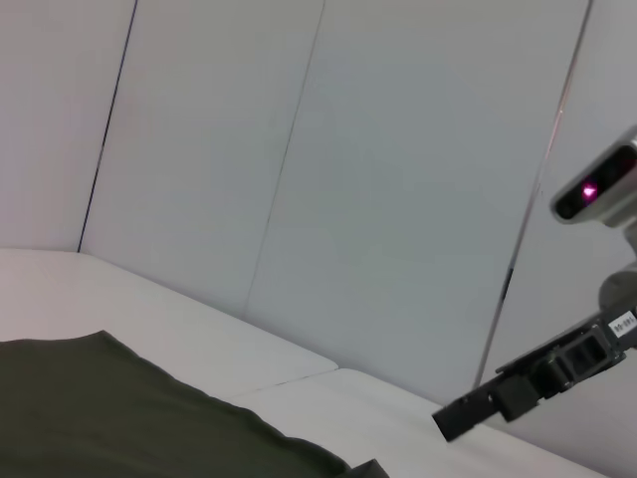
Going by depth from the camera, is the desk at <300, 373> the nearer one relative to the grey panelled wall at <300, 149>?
Yep
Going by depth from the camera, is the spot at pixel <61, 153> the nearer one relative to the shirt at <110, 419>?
Nope
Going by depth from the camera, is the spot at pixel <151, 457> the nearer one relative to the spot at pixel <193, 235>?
Yep
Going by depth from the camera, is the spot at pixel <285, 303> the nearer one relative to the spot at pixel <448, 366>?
Nope
